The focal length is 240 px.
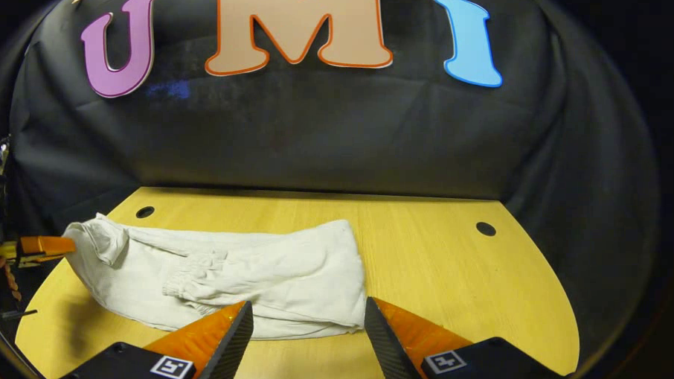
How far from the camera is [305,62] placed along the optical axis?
402 mm

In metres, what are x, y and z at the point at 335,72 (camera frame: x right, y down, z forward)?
(0.004, -0.262, 0.421)

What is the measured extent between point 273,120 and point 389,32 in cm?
32.8

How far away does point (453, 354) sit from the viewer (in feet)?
0.218

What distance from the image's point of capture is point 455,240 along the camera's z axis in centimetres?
46.3

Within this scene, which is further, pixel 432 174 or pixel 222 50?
pixel 432 174

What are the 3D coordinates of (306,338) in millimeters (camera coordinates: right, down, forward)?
(-33, 222, 256)

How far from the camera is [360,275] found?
32.5 centimetres

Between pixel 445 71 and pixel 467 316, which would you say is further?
pixel 445 71

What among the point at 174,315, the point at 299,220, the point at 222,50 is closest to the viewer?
the point at 174,315

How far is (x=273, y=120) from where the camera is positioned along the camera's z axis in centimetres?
47.6

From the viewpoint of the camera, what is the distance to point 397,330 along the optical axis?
0.336 feet

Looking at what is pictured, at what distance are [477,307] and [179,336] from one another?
41.8 centimetres

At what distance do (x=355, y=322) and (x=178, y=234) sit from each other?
41.9cm

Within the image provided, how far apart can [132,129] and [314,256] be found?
0.579 meters

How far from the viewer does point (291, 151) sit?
0.527m

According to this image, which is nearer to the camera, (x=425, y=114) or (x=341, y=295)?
(x=341, y=295)

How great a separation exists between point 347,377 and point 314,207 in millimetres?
422

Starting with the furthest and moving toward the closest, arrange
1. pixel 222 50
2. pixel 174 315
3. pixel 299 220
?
1. pixel 299 220
2. pixel 222 50
3. pixel 174 315

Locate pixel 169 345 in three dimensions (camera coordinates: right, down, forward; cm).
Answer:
(-7.5, 8.3, 6.7)

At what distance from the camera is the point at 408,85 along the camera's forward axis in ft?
1.445

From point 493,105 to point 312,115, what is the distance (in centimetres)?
43.8

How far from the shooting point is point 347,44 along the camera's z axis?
1.269 feet
